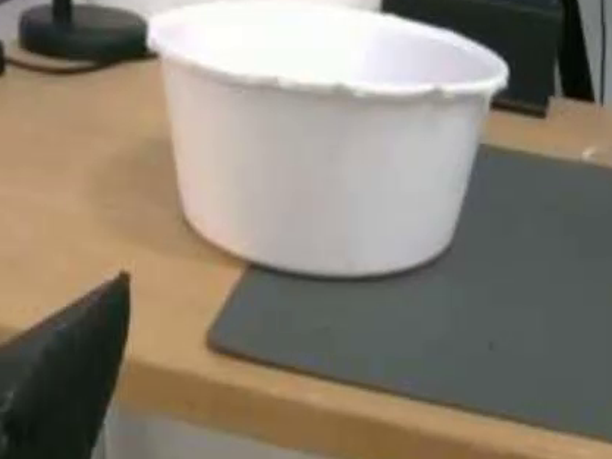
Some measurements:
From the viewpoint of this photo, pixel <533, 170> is 0.623 m away.
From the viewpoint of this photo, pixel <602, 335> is 0.392 m away.
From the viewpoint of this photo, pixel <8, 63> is 0.734 m away.
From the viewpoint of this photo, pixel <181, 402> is 0.349 m away.
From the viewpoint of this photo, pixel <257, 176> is 0.400 m away.
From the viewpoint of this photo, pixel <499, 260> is 0.461 m away.
